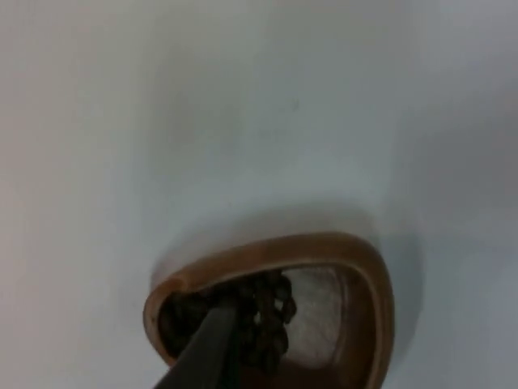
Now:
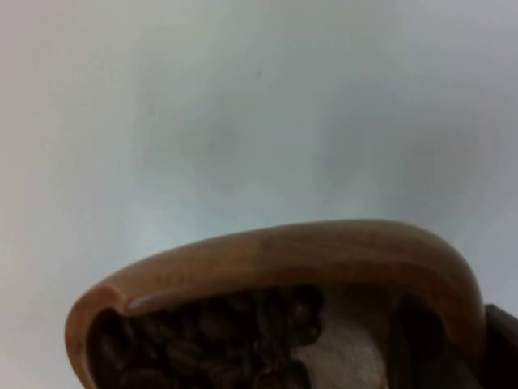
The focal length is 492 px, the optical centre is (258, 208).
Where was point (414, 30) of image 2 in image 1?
[465, 60]
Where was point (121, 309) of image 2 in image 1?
moved
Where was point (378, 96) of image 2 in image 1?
[423, 129]
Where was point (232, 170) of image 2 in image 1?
[264, 204]
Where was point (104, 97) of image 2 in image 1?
[130, 125]
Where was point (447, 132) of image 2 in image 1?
[496, 169]
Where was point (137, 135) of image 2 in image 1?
[164, 166]
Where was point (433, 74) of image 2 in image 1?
[483, 108]
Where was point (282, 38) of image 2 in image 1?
[321, 66]
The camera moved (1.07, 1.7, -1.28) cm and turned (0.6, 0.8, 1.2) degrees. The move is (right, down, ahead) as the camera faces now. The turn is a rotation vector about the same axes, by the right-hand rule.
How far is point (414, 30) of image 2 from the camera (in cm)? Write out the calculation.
Same point in image 1: (465, 60)
Lens distortion: small
Corrected for the turn = (465, 60) rotated by (-0.6, -0.8, -1.2) degrees = (453, 62)
Disparity in x = 453 − 414 = 39 px
Pixels from centre = 453 − 258 = 195 px
Depth = (focal length × move right − pixels from centre × move ahead) / disparity = (492 × 1.07 − 195 × (-1.28)) / 39 = (526.44 − (-249.6)) / 39 = 776.04 / 39 = 19.9 cm
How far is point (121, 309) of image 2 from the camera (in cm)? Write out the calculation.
Same point in image 1: it moved, so can't triangulate
Depth ≈ 12.0 cm
